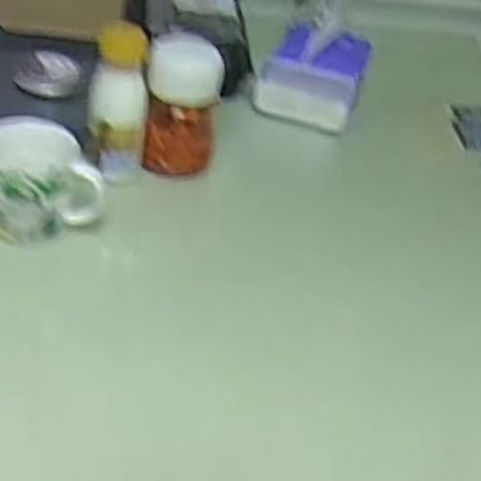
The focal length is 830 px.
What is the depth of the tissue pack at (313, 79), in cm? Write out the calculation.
Endpoints: (344, 30), (315, 128)
True size ≈ 11.2 cm
Size in the image = √((344 - 315)² + (128 - 30)²) = 102 px
Depth = focal length × true size / size in the image = 830 × 11.2 / 102 = 91.1 cm
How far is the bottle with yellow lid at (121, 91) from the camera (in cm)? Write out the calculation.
Endpoints: (122, 20), (112, 183)
True size ≈ 14.9 cm
Size in the image = √((122 - 112)² + (183 - 20)²) = 163 px
Depth = focal length × true size / size in the image = 830 × 14.9 / 163 = 75.9 cm
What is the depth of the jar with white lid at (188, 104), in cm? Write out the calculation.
Endpoints: (188, 32), (179, 176)
True size ≈ 13.5 cm
Size in the image = √((188 - 179)² + (176 - 32)²) = 144 px
Depth = focal length × true size / size in the image = 830 × 13.5 / 144 = 77.8 cm
